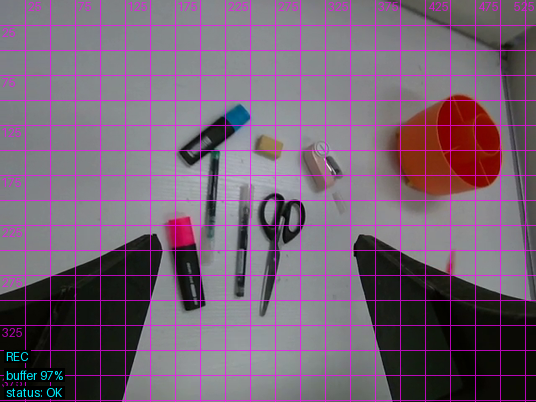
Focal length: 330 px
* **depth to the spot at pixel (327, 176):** 0.458 m
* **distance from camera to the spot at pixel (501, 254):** 0.626 m
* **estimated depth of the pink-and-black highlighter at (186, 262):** 0.367 m
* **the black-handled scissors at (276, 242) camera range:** 0.428 m
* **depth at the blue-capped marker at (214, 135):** 0.407 m
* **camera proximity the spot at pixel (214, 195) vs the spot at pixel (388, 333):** the spot at pixel (388, 333)
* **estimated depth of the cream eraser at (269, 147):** 0.439 m
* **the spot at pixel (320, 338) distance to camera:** 0.437 m
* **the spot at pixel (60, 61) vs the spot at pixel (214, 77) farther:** the spot at pixel (214, 77)
